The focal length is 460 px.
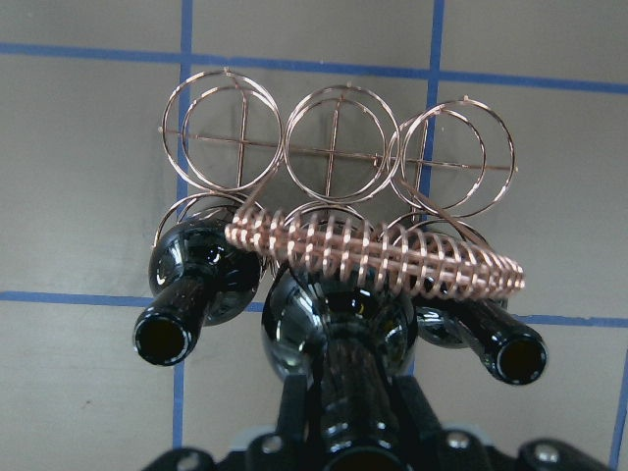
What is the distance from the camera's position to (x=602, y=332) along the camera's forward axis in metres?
0.477

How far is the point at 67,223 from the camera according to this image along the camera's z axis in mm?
444

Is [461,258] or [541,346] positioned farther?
[541,346]

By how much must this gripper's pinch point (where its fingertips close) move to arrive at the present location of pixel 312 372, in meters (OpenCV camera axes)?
(-0.013, -0.009, 0.002)

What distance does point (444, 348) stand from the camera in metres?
0.473

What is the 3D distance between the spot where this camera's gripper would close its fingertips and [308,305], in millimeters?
48

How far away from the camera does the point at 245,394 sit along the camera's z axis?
47.3 centimetres

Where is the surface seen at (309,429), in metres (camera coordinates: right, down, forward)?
(-0.002, 0.054, 0.127)

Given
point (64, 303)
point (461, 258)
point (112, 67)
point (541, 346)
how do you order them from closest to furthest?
point (461, 258)
point (541, 346)
point (112, 67)
point (64, 303)

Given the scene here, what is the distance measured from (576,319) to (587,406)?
0.100 meters

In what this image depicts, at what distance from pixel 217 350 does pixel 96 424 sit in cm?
15.0

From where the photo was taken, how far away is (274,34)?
42.6 centimetres

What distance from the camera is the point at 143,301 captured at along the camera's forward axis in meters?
0.457

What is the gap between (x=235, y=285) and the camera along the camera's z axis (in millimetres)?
285

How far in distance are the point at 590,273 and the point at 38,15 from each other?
59.2cm

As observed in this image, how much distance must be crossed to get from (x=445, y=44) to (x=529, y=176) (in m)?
0.152

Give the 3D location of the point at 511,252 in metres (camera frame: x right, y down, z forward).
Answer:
(0.198, 0.017, 0.463)

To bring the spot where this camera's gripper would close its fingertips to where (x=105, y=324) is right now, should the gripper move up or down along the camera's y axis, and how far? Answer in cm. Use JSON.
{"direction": "down", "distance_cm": 3.2}

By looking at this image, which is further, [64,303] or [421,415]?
[64,303]

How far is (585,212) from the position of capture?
1.507 feet

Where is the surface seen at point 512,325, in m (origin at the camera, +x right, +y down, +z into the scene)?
(0.093, 0.042, 0.216)

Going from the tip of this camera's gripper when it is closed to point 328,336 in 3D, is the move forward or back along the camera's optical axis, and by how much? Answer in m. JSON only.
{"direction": "forward", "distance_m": 0.019}

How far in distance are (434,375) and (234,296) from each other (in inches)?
11.00

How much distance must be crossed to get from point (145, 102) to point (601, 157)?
1.470 feet

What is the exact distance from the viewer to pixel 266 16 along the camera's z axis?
1.389 ft

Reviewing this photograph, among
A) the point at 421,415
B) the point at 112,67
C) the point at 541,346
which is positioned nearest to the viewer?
the point at 421,415

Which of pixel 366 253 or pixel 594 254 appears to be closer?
pixel 366 253
